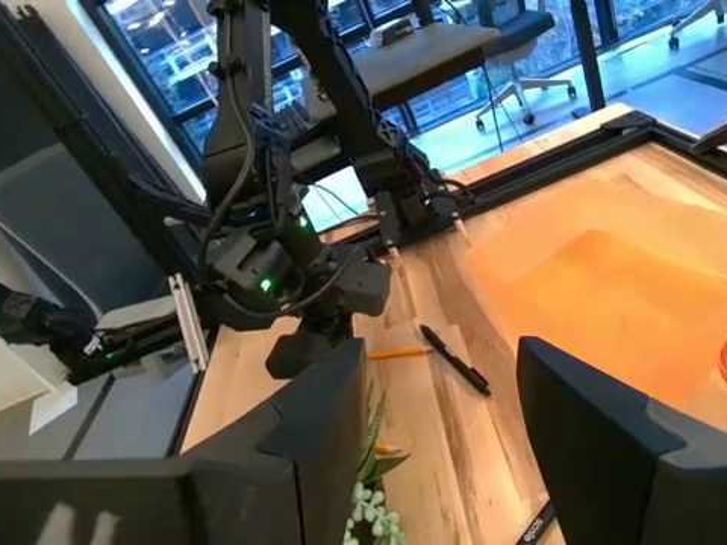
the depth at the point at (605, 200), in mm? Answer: 577 mm
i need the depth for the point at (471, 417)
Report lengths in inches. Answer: 17.6 in
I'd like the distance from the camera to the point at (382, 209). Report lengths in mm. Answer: 816 mm
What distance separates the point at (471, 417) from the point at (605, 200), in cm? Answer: 32.2 cm
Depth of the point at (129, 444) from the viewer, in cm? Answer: 216.2 cm
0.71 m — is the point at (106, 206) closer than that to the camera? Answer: no
